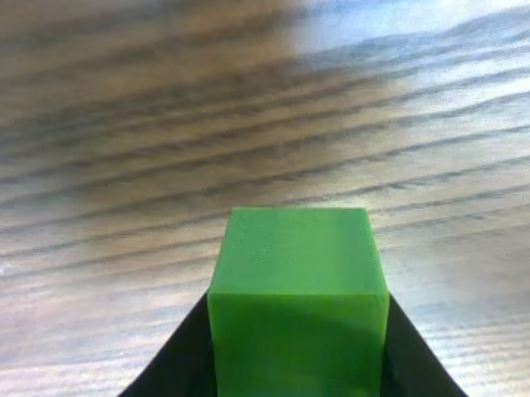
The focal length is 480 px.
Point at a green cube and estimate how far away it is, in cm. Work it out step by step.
Location: (297, 295)
Edges: (209, 314), (387, 314)
Apparent size = 387 - 209 = 178 px
True size ~ 2.6 cm
Distance = focal length * true size / apparent size = 480 * 2.6 / 178 = 7.0 cm
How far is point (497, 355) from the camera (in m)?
0.171
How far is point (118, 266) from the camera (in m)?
0.146
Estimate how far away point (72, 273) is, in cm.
14.6
